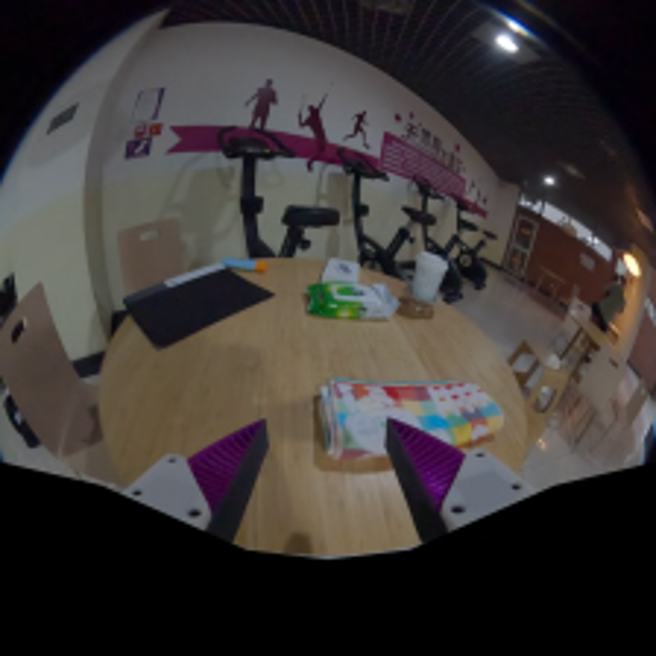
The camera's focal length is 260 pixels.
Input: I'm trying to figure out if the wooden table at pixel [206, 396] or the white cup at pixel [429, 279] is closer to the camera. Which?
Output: the wooden table
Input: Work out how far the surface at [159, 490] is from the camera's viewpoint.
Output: approx. 6.1 cm
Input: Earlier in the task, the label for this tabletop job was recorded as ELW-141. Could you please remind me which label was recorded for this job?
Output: It was ELW-141.
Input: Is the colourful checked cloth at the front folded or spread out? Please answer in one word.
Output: Folded
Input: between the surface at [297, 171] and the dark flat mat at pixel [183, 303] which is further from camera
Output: the surface at [297, 171]
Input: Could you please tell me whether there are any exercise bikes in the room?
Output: Yes, there are exercise bikes along the wall.
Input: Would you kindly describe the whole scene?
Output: A gripper with two fingers is held over a round wooden table with several items on it, including a patterned cloth, a green-and-white packet, a white cup and a dark flat item. Behind the table, gym equipment stands along a pale wall decorated with sporting figures, and more seating is visible to the right.
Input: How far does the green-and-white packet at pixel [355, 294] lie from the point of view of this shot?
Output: approx. 60.2 cm
